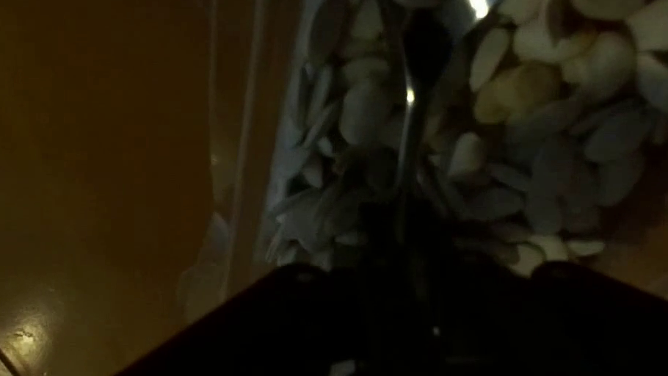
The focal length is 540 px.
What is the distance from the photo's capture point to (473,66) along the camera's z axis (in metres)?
0.136

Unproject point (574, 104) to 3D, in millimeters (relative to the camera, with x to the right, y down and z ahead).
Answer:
(59, -21, 137)

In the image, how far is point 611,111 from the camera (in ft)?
0.457

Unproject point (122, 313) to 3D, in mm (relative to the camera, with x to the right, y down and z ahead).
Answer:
(-110, 66, 278)

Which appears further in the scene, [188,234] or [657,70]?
[188,234]

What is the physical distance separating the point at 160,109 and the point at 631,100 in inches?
5.57

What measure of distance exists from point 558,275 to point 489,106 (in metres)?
0.045

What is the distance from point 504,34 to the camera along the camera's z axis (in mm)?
131

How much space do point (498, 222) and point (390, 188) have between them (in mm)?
34

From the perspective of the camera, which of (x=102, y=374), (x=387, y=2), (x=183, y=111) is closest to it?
(x=387, y=2)

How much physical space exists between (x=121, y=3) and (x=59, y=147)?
0.223 ft

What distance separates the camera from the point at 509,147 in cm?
14.7

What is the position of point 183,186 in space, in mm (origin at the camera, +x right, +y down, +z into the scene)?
(-60, 0, 210)

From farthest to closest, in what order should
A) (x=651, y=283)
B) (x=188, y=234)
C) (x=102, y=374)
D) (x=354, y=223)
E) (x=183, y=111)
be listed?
(x=102, y=374) → (x=188, y=234) → (x=651, y=283) → (x=183, y=111) → (x=354, y=223)

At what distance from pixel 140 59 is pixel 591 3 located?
0.421 feet

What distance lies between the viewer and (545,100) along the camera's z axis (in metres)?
0.137

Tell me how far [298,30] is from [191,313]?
179mm

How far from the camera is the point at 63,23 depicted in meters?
0.159

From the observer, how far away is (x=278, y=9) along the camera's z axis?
15.2 centimetres

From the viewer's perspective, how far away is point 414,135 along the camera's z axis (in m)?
0.140

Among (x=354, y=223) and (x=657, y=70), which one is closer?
(x=657, y=70)

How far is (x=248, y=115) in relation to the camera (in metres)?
0.184

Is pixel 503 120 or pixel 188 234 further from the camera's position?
pixel 188 234
